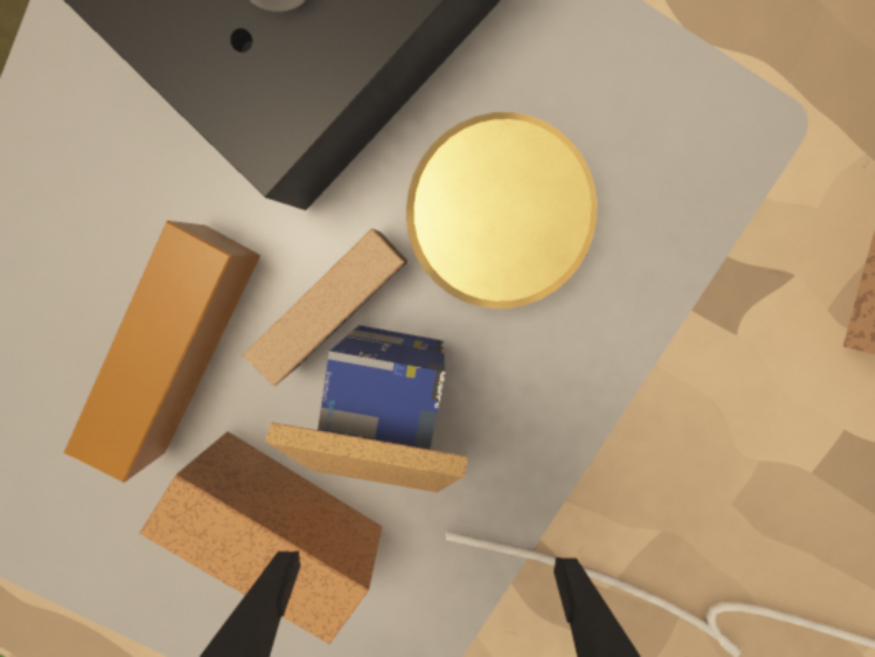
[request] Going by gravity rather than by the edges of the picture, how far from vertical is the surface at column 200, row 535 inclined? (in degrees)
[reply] Approx. 90°
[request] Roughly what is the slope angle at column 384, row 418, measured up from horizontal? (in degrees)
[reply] Approx. 0°
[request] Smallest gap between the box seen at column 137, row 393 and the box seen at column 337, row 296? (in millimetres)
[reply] Approx. 23 mm
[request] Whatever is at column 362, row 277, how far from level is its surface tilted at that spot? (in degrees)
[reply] Approx. 0°
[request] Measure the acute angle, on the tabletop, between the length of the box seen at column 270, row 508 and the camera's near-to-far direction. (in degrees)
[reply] Approx. 57°
